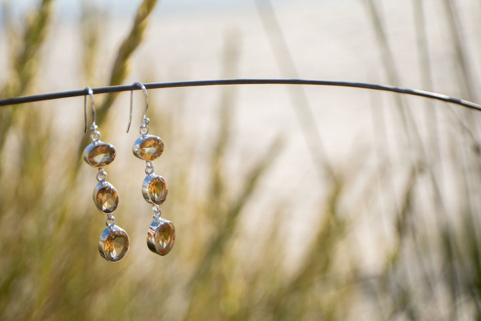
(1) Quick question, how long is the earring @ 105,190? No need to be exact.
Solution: 0.05 m
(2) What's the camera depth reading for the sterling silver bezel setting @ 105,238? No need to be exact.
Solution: 0.22 m
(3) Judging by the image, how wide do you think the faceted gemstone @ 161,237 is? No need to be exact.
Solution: 0.01 m
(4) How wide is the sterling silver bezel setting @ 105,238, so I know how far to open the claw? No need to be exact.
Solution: 0.01 m
